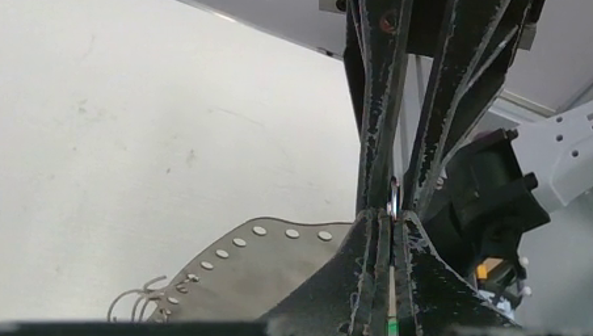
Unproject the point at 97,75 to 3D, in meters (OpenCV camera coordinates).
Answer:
(-0.168, -0.080, 0.527)

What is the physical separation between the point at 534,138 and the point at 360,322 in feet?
1.28

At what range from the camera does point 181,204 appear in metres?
0.48

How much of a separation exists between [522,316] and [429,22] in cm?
47.1

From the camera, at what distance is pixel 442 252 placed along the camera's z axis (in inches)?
19.85

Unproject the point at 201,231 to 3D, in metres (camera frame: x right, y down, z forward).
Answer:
(-0.072, 0.050, 0.471)

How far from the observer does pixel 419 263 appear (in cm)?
10.2

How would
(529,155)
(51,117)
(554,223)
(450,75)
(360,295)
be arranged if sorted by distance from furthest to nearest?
1. (554,223)
2. (51,117)
3. (529,155)
4. (450,75)
5. (360,295)

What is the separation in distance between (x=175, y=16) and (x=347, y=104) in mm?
199

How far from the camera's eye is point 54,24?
0.54m

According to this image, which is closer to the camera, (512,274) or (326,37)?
(512,274)

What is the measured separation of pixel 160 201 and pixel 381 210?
0.35 m

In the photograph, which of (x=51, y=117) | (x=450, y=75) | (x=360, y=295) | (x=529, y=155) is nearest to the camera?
(x=360, y=295)

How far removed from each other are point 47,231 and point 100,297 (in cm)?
6.0

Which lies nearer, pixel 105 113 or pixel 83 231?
pixel 83 231

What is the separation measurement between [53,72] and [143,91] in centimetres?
7.1

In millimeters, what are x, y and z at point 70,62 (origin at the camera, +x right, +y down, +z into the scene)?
(-190, -91, 526)

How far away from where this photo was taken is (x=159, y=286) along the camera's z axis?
1.422 feet

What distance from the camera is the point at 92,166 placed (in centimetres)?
47.3

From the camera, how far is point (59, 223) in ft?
1.43

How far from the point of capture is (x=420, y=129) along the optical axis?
14.9cm

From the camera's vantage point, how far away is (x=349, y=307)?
0.08 m

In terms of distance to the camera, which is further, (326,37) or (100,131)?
(326,37)
